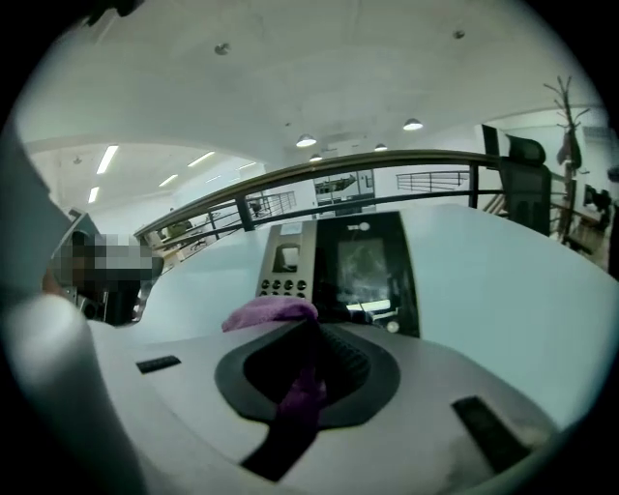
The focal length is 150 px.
viewer distance to point (407, 218):
0.46 metres.
3D distance between point (407, 218) and point (291, 118):
4.59 metres.
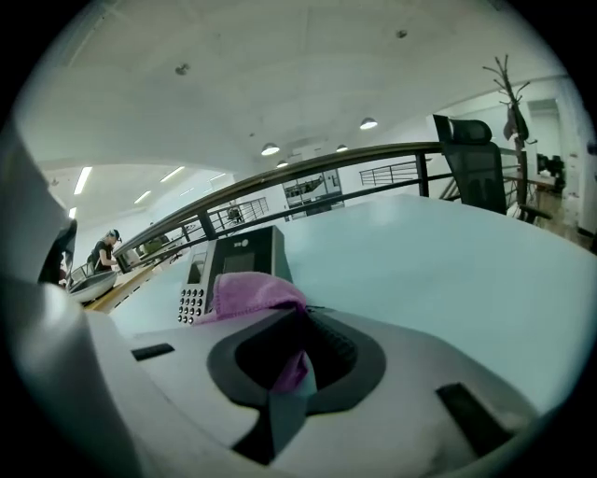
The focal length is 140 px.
viewer distance to point (389, 171):
4.53 metres.
3D distance between point (411, 162) and point (231, 132):
5.35 metres.
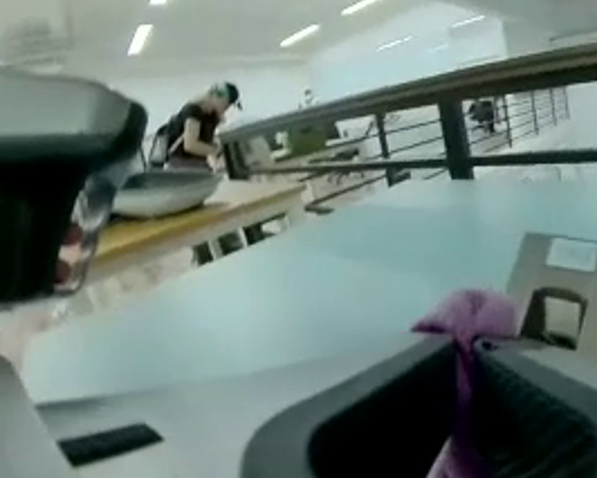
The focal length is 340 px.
viewer distance to point (171, 319):
0.48 metres.
3D distance between point (414, 265) and point (535, 272):
0.26 metres.
